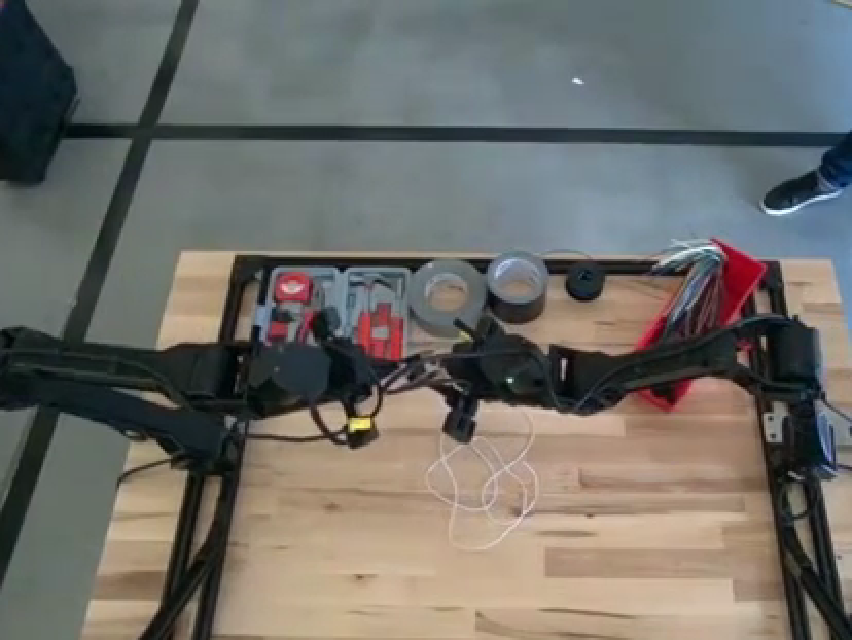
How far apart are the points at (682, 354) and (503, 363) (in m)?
0.21
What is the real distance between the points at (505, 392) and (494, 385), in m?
0.02
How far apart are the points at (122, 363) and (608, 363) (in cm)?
56.0
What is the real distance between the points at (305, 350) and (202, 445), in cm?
30.6
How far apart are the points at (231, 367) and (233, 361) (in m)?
0.008
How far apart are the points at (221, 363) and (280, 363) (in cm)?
8.5
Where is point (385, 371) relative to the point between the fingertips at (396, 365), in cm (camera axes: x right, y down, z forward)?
-1.0, 0.8, -2.5
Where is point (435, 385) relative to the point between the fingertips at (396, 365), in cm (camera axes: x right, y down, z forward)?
4.9, 3.0, 5.2
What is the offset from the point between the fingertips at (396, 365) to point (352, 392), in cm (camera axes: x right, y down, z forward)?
-4.3, 3.4, -7.3
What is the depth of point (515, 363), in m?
0.81
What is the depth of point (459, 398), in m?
0.93
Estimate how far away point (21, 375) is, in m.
0.70
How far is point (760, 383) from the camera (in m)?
0.72
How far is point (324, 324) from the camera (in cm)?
83.1
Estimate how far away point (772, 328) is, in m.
0.75
